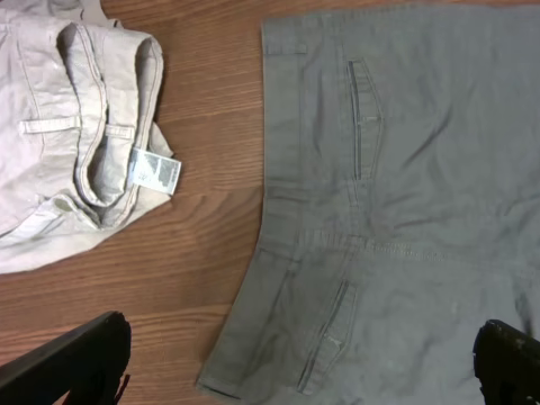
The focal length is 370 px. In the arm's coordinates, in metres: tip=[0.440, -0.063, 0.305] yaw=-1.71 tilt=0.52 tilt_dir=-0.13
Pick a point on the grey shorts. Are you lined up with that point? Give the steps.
Grey shorts: at (465, 144)
Where the gripper would land: (306, 252)
Error right in the image ≈ 0.177 m
Error up in the image ≈ 0.122 m
Image right, in the arm's axes = (cos(yaw), sin(yaw)) = (cos(-1.71), sin(-1.71)) = (-0.139, -0.990)
Image up, in the arm's axes = (-sin(yaw), cos(yaw)) = (0.990, -0.139)
Move = error right × image right + error up × image up = 0.177 × (-0.139, -0.990) + 0.122 × (0.990, -0.139) = (0.096, -0.192) m
Goal = tip + move = (0.440, -0.063) + (0.096, -0.192) = (0.536, -0.255) m
Distance to move = √(0.096² + (-0.192)²) = 0.215 m
Lined up (within 0.02 m)? 0.215 ≥ 0.02, so no
